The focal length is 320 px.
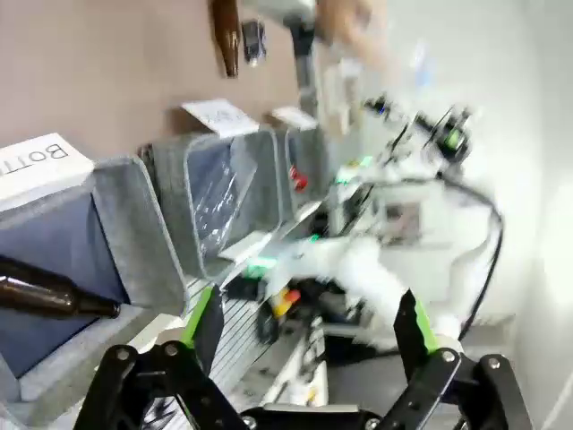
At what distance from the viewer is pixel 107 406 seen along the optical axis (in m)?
0.07

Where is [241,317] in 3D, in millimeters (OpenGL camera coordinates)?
(-145, -313, -1004)

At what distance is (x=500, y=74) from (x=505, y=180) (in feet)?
3.59

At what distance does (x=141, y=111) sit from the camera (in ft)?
1.52

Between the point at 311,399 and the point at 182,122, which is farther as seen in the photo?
the point at 311,399

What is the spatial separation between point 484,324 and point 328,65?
3.37 m

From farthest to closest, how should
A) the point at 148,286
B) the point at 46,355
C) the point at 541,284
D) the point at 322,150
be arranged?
the point at 541,284
the point at 322,150
the point at 148,286
the point at 46,355

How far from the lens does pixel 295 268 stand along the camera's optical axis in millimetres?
992

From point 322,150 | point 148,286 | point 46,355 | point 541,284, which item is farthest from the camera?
point 541,284

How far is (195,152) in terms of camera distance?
58.5cm

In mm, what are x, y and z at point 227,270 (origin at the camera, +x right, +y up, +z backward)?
(-100, -86, -543)

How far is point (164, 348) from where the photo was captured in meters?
0.10

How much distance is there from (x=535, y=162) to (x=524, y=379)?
7.419 ft

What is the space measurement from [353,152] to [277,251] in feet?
5.51

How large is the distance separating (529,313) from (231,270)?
11.838ft

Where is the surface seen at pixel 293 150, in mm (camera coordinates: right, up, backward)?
(21, 211, -981)

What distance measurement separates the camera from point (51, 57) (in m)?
0.30

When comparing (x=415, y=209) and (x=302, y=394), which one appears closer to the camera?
(x=302, y=394)

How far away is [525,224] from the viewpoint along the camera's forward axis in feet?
9.24

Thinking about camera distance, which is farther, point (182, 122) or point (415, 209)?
point (415, 209)

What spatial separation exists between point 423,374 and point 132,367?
93 mm

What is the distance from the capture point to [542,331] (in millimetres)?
2404

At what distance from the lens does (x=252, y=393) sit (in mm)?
1016
